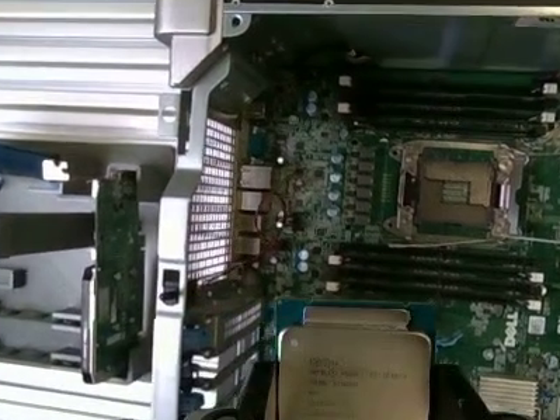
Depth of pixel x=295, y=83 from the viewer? 17.5 inches
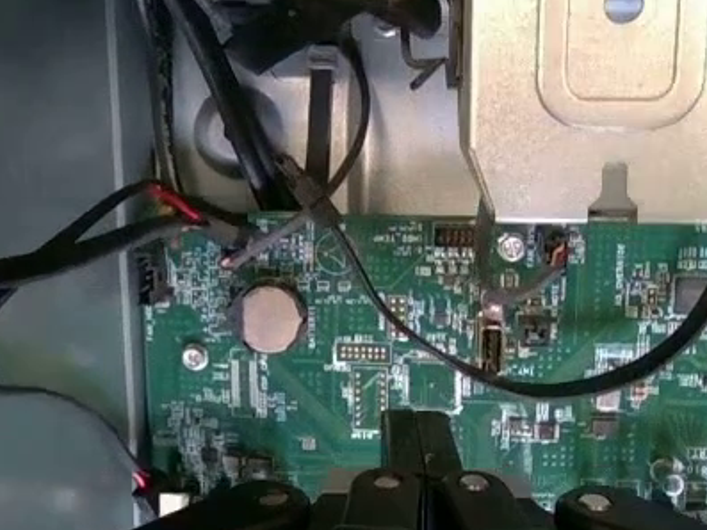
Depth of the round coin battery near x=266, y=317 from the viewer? 8.1 inches
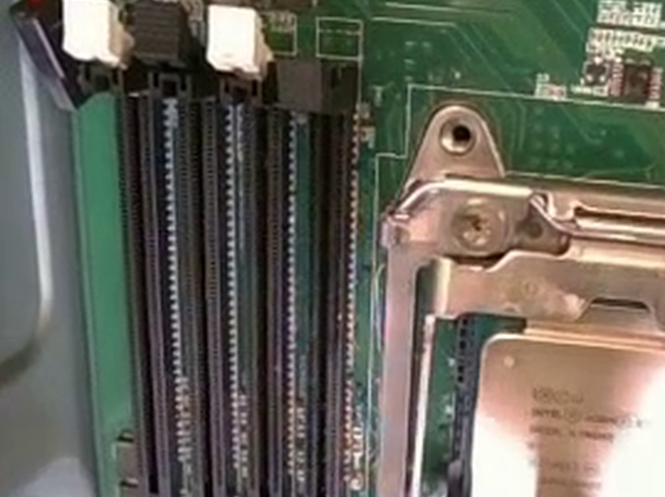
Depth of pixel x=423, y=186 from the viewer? 6.0 inches
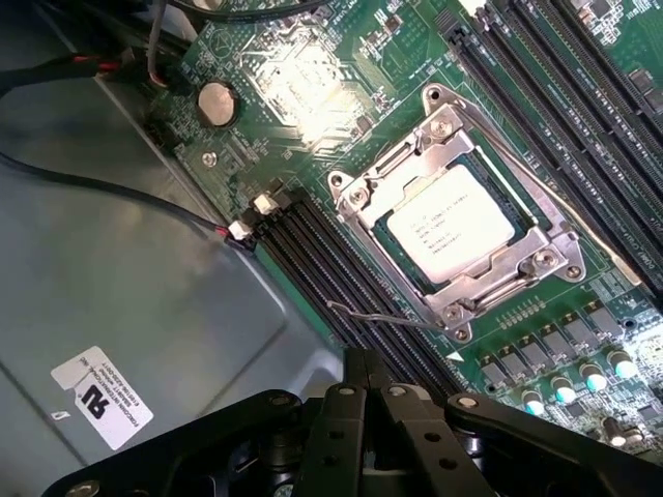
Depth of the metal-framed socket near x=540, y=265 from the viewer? 6.6 inches
